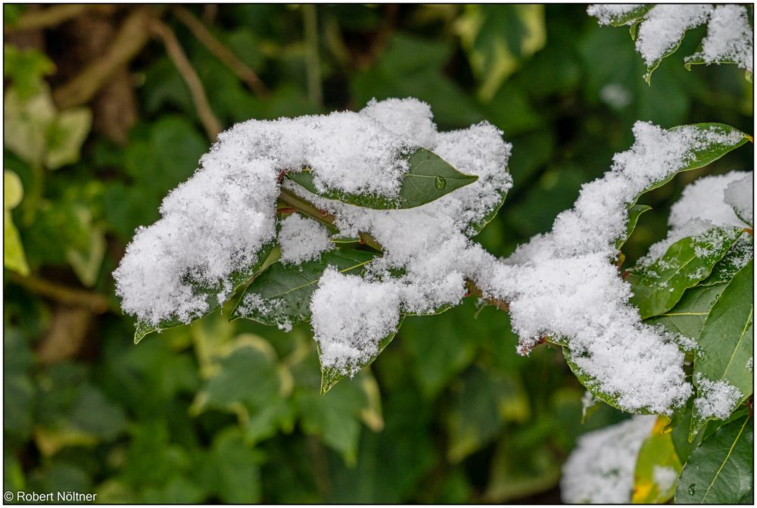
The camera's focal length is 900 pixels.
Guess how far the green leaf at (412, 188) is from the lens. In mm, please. about 309 millimetres
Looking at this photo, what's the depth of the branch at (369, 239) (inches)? about 13.0 inches
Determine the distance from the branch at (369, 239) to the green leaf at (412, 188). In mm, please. about 32 millimetres
